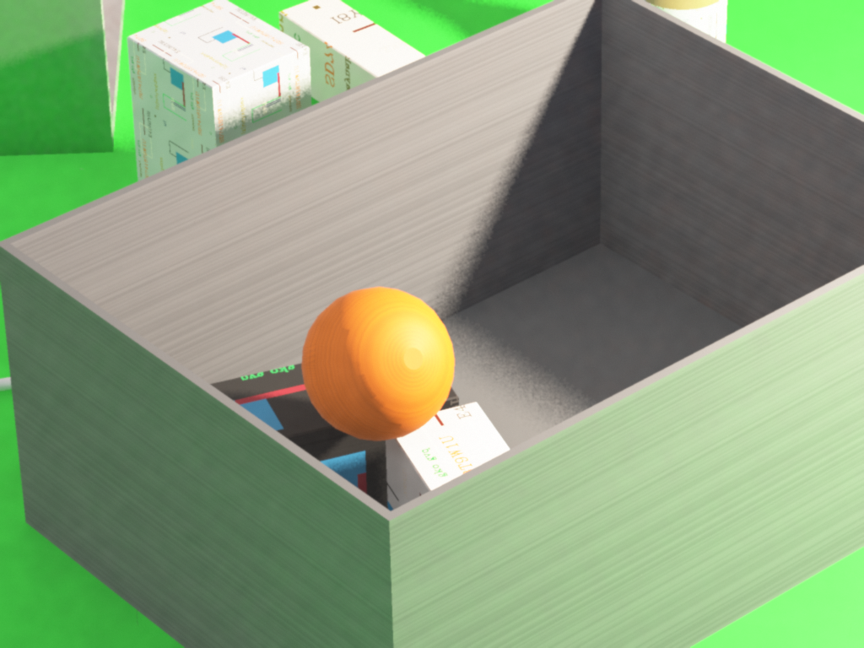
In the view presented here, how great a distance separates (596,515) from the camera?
1.63m

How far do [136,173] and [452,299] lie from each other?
0.813ft

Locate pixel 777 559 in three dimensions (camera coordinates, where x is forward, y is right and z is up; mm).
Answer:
(1744, 170, -116)

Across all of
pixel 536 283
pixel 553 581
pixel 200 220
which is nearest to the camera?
pixel 553 581

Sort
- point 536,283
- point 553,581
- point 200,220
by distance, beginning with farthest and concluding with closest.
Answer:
1. point 536,283
2. point 200,220
3. point 553,581

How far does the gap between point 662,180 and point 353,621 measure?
1.481 ft

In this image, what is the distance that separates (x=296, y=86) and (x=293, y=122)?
175 millimetres

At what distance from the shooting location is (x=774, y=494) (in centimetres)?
171.8

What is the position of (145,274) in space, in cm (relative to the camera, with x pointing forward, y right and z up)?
(179.6, -14.5, 2.5)

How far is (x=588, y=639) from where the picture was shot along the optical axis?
1.67 metres

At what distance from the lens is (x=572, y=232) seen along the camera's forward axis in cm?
200.5

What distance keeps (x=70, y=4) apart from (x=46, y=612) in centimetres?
45.3

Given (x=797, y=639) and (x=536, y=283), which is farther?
(x=536, y=283)

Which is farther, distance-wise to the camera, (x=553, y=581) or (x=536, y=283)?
(x=536, y=283)

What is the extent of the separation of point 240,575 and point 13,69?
0.53m

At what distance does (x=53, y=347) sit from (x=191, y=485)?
111mm

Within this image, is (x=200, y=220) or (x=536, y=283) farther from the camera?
(x=536, y=283)

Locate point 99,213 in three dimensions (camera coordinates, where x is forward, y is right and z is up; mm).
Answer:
(1757, -164, 55)

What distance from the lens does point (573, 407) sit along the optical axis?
6.204 ft

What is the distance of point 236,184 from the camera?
71.33 inches

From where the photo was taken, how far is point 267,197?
1.83 meters

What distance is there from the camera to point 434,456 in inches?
67.46

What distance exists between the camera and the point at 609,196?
78.77 inches
